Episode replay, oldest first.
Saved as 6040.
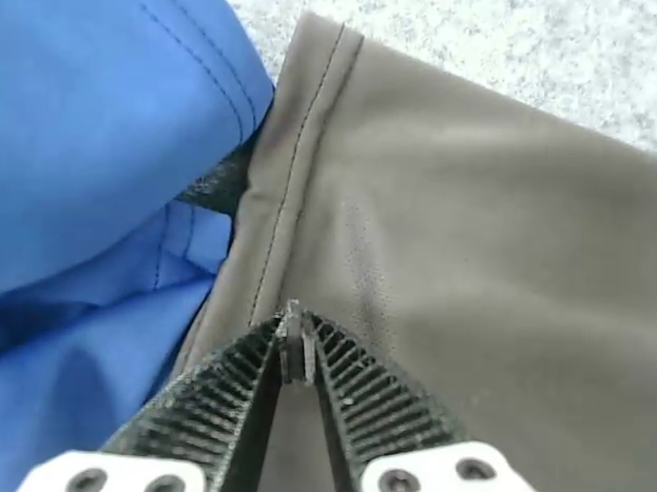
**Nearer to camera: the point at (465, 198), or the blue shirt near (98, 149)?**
The blue shirt near (98, 149)

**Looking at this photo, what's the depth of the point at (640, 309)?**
0.136 m

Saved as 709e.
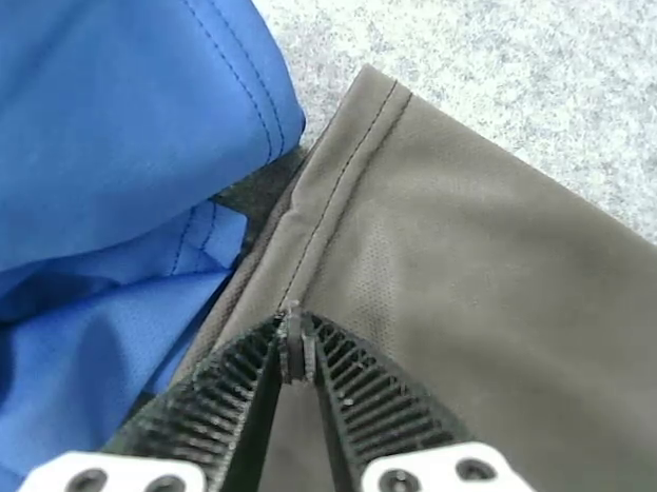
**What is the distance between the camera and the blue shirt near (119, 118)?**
0.095 m

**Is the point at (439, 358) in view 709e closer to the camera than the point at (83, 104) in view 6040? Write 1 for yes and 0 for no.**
0

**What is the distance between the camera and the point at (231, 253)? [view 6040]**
0.127 m

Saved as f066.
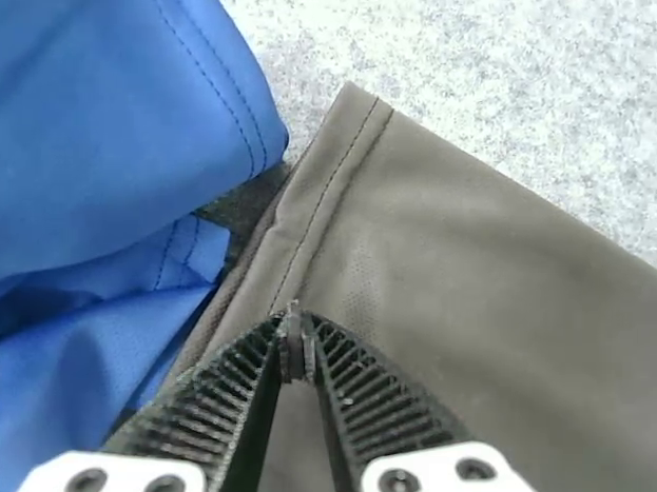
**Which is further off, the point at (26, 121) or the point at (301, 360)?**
The point at (301, 360)

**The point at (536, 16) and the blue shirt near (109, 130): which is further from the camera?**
The point at (536, 16)

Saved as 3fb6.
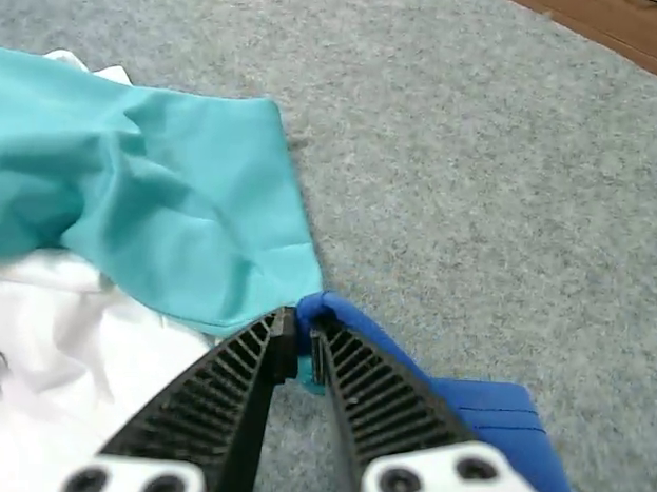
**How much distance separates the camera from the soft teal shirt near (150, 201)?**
0.188 m

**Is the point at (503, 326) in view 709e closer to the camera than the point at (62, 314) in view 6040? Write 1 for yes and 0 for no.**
0

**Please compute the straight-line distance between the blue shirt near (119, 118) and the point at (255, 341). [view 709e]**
0.057 m

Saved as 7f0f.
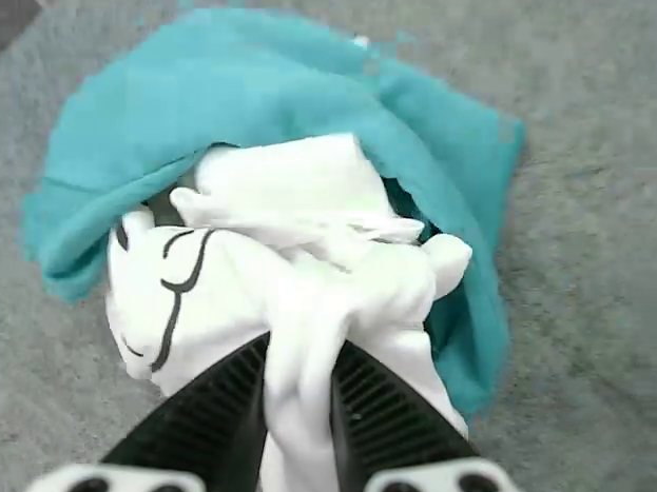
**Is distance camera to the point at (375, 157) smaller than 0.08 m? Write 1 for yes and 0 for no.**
0

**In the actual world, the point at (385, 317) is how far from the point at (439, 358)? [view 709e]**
0.020 m

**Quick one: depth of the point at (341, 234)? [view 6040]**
0.137 m

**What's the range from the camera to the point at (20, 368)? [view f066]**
0.116 m

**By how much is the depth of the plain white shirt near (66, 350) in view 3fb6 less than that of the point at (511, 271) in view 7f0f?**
0.059 m

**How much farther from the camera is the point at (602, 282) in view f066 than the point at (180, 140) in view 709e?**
0.047 m

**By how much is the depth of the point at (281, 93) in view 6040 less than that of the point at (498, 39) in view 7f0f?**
0.086 m

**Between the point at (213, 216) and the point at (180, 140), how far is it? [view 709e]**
0.029 m

